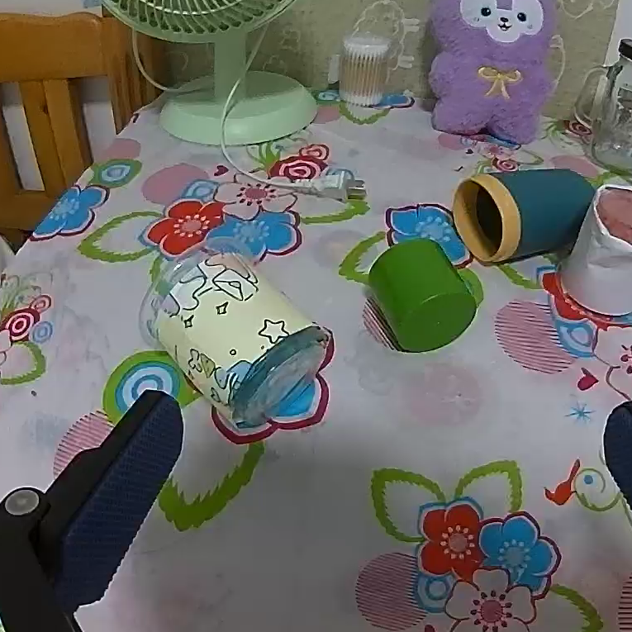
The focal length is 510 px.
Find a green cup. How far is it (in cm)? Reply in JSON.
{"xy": [424, 301], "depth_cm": 27.4}
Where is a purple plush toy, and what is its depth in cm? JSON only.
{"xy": [492, 15], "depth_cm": 49.1}
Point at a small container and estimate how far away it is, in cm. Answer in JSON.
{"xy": [625, 107], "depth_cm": 48.9}
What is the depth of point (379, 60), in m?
0.560
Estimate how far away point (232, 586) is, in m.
0.180
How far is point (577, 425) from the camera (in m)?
0.267
